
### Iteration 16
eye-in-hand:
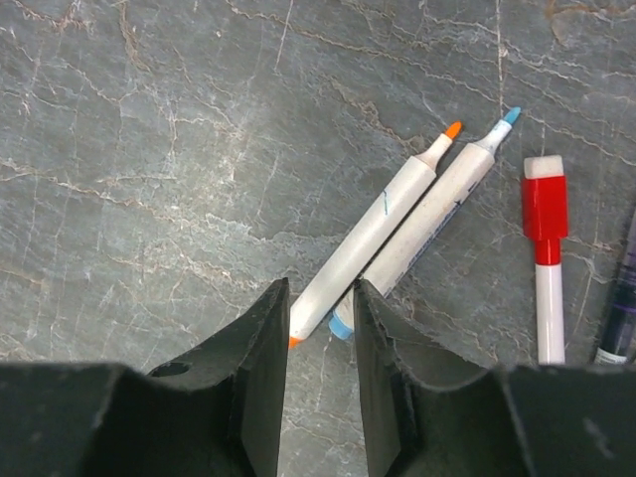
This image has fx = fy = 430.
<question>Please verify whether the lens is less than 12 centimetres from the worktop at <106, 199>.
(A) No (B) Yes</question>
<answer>A</answer>
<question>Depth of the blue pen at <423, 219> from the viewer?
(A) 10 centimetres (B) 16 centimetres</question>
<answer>B</answer>

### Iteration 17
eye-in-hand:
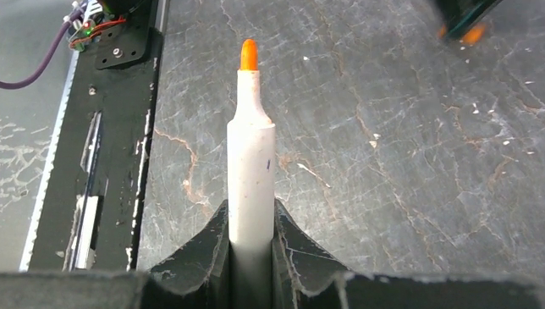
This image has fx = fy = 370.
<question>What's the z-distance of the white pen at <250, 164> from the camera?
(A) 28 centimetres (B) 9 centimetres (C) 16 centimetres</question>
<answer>B</answer>
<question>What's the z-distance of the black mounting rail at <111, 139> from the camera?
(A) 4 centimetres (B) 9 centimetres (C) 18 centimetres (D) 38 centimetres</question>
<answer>D</answer>

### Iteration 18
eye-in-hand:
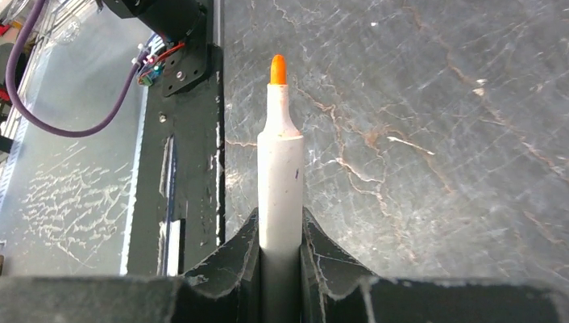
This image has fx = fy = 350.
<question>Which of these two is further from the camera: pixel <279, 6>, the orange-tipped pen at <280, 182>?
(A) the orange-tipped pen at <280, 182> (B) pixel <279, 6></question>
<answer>B</answer>

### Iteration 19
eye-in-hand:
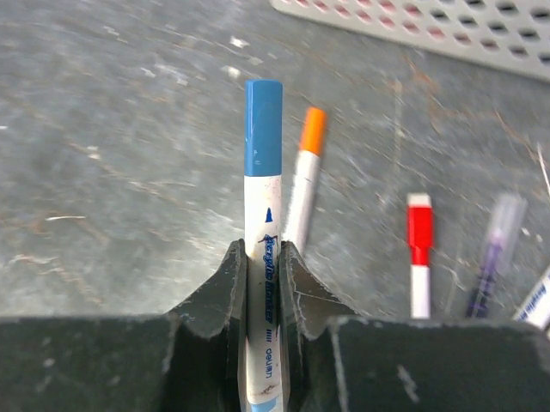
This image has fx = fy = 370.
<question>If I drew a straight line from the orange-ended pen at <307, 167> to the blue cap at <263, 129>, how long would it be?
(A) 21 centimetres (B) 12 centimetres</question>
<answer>B</answer>
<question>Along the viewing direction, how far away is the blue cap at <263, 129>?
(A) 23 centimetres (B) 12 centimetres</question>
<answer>B</answer>
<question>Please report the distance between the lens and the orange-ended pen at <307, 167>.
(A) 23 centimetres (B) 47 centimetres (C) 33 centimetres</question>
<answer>A</answer>
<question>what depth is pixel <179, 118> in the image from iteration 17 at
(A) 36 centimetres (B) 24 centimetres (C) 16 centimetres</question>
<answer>A</answer>
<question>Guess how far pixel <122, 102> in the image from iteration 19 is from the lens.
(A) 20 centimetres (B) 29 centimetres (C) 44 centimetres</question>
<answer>B</answer>
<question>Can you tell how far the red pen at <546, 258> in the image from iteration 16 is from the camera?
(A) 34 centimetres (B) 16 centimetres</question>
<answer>B</answer>
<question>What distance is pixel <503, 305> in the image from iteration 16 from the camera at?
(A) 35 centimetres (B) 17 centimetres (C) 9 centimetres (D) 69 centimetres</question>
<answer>B</answer>
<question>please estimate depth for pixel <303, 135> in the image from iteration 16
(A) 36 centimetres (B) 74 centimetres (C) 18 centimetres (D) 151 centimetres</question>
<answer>C</answer>
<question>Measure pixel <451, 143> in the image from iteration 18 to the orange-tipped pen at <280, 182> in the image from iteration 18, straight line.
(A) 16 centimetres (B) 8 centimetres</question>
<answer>A</answer>
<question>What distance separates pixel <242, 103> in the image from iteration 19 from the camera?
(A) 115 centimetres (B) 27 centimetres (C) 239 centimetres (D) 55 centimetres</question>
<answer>B</answer>
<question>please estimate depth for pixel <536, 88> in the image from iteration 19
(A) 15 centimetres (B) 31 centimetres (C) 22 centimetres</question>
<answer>C</answer>
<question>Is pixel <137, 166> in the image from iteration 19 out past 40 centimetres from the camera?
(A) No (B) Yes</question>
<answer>A</answer>
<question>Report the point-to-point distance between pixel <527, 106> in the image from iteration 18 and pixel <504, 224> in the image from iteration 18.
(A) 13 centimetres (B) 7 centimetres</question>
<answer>B</answer>
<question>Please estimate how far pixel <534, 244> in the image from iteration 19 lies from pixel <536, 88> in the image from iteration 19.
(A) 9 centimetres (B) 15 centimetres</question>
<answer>A</answer>
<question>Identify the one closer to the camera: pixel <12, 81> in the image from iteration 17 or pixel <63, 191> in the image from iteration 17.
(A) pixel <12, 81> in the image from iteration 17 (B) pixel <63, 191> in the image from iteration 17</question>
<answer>B</answer>
